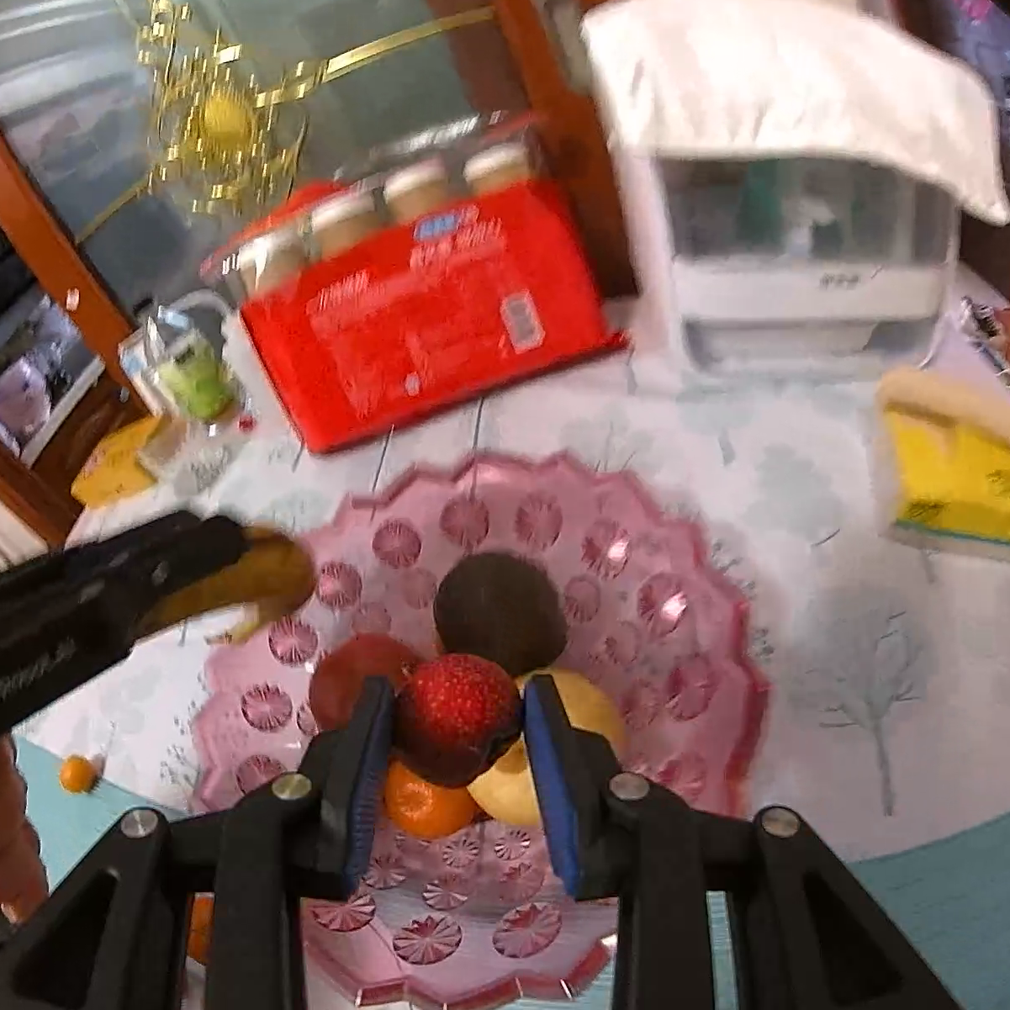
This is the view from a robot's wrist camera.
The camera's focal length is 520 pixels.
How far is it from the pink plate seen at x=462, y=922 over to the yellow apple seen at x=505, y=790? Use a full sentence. A straight line from the pink plate seen at x=462, y=922 to the yellow apple seen at x=505, y=790 would be 64 mm long.
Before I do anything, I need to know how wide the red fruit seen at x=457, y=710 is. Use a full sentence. The real width of the red fruit seen at x=457, y=710 is roughly 34 mm.
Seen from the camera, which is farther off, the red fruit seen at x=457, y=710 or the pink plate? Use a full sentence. From the camera's viewpoint, the farther of the red fruit seen at x=457, y=710 and the pink plate is the pink plate.
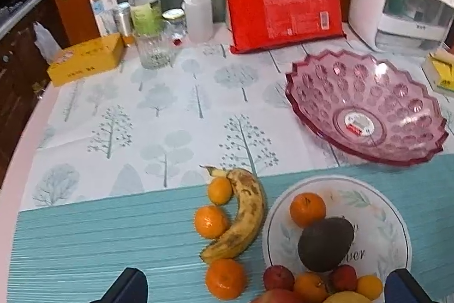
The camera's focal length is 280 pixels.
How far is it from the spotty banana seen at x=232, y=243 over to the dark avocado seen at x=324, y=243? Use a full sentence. A straight line from the spotty banana seen at x=232, y=243 to the dark avocado seen at x=324, y=243 would be 103 mm long.
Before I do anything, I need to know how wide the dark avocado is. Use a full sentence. The real width of the dark avocado is roughly 55 mm.
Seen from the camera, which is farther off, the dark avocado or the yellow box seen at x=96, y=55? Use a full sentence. From the camera's viewpoint, the farther of the dark avocado and the yellow box seen at x=96, y=55 is the yellow box.
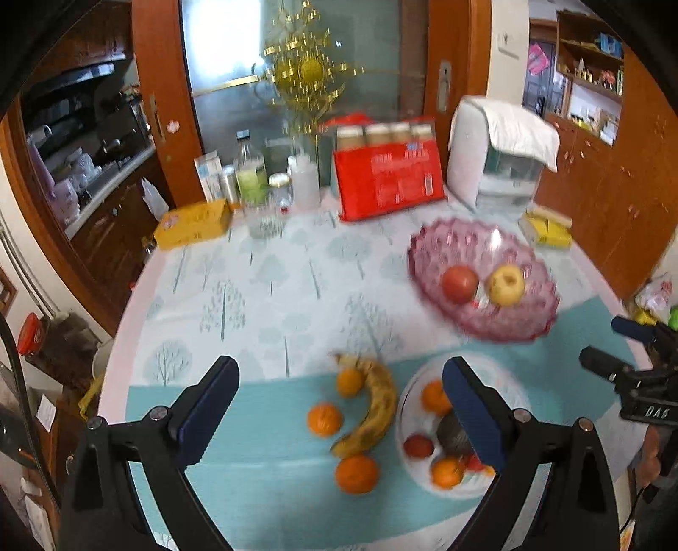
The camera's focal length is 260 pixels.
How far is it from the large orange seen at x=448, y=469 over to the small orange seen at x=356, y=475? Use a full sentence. A straight line from the large orange seen at x=448, y=469 to the small orange seen at x=356, y=475 would be 101 mm long.
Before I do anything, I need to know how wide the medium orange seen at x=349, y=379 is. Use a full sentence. The real width of the medium orange seen at x=349, y=379 is roughly 34 mm.
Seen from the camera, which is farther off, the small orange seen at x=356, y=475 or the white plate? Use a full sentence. From the camera's viewpoint, the farther of the small orange seen at x=356, y=475 and the white plate is the white plate.
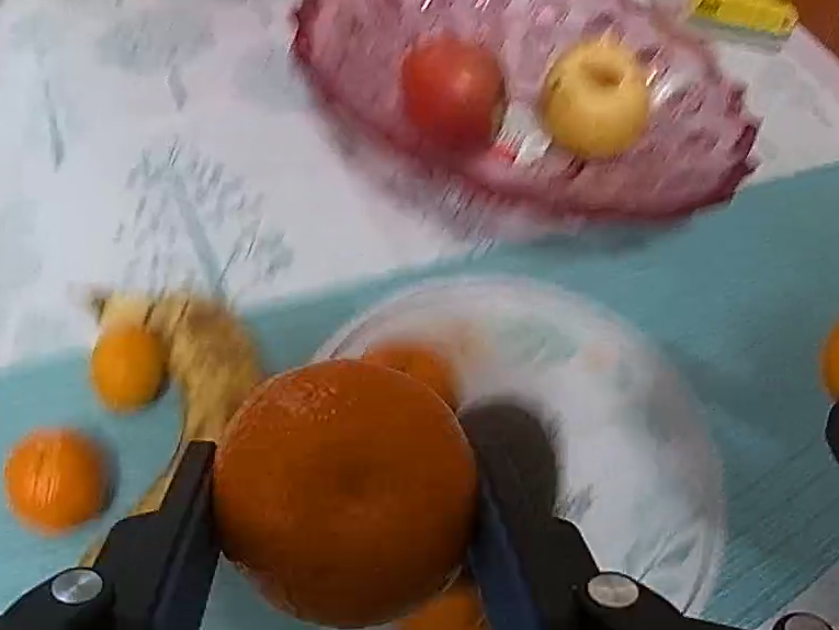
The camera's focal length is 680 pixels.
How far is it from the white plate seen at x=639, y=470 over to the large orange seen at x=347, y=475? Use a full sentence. A straight line from the white plate seen at x=639, y=470 to the large orange seen at x=347, y=475 would be 231 mm long.
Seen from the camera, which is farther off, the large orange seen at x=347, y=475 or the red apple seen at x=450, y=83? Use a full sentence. From the camera's viewpoint, the farther of the large orange seen at x=347, y=475 and the red apple seen at x=450, y=83 is the red apple.
